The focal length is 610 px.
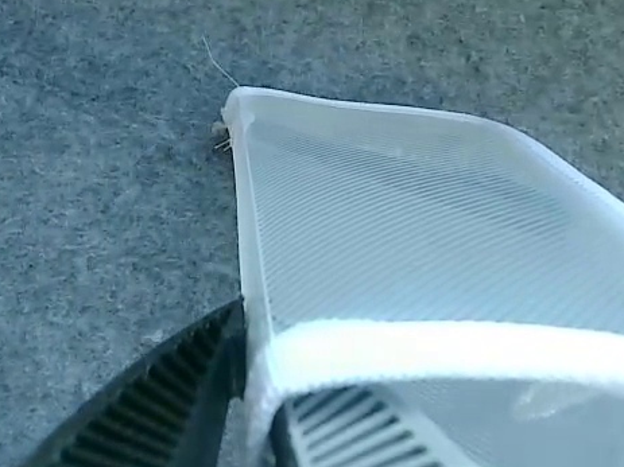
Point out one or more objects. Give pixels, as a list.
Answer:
- pouch [427,230]
- small pale thread [219,144]

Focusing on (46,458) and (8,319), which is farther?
(8,319)

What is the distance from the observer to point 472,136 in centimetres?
29.2

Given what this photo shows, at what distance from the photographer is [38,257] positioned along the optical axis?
26.6cm

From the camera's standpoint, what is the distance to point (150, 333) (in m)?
0.268

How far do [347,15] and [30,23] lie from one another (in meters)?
0.153

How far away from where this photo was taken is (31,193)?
0.887 ft

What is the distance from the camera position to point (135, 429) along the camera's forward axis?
0.309ft

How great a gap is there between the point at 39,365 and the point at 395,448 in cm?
21.6

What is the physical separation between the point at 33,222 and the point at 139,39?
0.100 meters

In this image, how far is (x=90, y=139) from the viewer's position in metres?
0.277

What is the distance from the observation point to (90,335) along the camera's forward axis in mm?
264

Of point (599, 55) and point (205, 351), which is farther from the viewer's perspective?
point (599, 55)

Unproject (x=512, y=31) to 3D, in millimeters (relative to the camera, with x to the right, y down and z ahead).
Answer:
(99, -100, 312)

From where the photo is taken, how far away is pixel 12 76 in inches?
10.90

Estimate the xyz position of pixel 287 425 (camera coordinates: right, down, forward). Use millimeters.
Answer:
(-4, 31, 97)

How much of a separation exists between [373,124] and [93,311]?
0.153 metres

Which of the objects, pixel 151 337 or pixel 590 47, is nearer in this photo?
pixel 151 337
